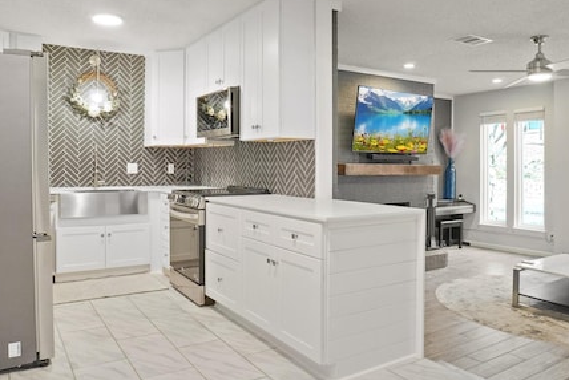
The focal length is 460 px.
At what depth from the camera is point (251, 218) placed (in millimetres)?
3047

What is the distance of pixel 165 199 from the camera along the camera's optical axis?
4.74 metres

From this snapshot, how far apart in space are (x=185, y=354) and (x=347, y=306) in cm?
108

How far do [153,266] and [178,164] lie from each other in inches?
54.5

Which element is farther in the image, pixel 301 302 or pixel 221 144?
pixel 221 144

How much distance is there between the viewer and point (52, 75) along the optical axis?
4852 mm

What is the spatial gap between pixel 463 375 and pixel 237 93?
268 centimetres

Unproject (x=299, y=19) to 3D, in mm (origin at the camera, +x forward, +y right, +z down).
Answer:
(3376, 112, -1278)

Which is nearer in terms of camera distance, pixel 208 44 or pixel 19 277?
pixel 19 277

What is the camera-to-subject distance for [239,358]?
9.06 feet

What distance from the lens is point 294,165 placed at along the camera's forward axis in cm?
383

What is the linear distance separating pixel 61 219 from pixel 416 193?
462cm

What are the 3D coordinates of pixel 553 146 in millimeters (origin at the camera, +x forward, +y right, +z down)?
(6521, 3808, -616)

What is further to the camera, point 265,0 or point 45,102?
point 265,0

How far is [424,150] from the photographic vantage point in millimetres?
6469

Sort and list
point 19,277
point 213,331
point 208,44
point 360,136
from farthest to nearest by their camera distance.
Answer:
point 360,136 → point 208,44 → point 213,331 → point 19,277

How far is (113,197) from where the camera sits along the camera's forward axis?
15.7 feet

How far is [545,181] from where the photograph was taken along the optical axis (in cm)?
671

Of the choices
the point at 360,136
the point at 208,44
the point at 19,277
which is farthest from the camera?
the point at 360,136

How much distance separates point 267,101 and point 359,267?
5.17 feet

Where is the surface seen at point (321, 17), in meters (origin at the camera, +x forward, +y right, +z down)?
(3.45, 0.28, -1.31)

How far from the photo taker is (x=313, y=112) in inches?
138

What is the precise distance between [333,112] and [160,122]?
2361mm
